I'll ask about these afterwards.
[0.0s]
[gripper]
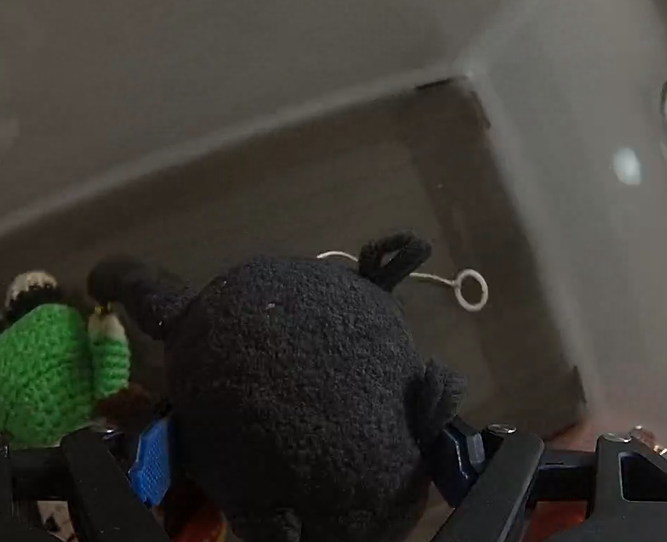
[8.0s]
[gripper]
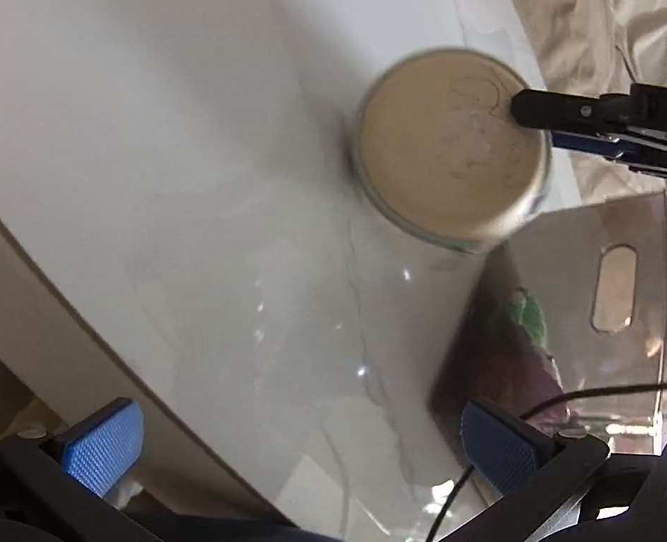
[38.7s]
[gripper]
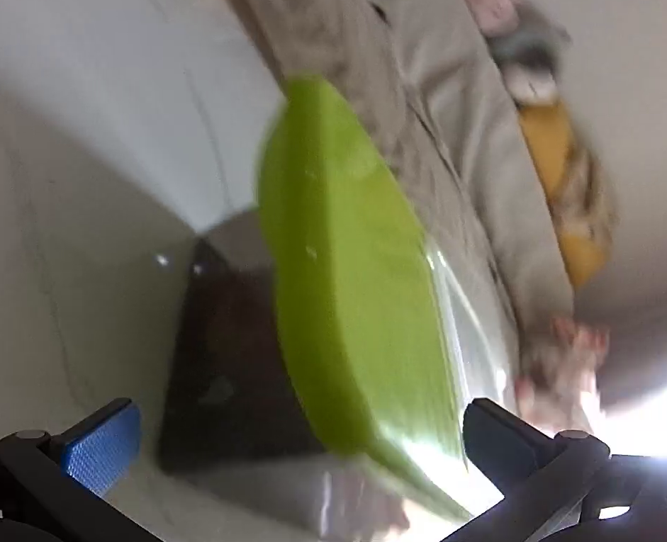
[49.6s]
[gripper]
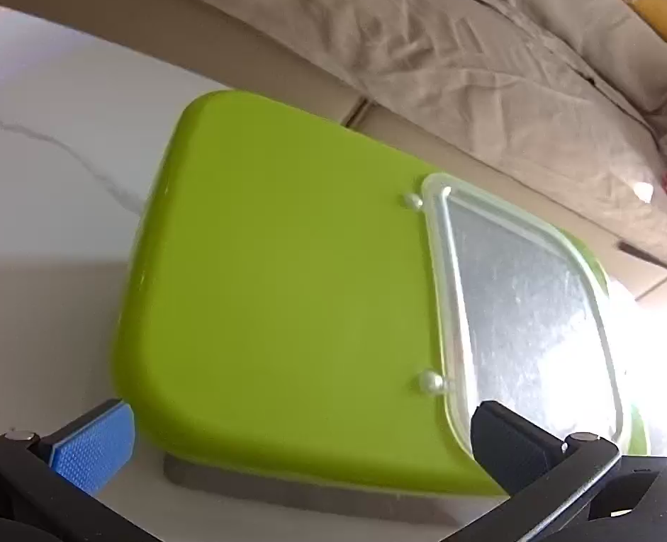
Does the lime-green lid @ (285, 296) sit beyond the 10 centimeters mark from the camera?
Yep
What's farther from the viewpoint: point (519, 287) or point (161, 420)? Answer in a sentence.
Measured from the camera, the farther of point (519, 287) and point (161, 420) is point (519, 287).
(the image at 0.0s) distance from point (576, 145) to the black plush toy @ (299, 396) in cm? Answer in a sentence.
The Euclidean distance from point (576, 145) to the black plush toy @ (299, 396) measures 21.8 centimeters.
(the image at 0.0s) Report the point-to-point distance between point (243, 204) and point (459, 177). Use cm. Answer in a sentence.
The straight-line distance between point (243, 204) and point (459, 177) is 10.0 centimeters.
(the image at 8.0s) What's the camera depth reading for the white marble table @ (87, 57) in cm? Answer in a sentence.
In camera coordinates, the white marble table @ (87, 57) has a depth of 15.2 centimeters.
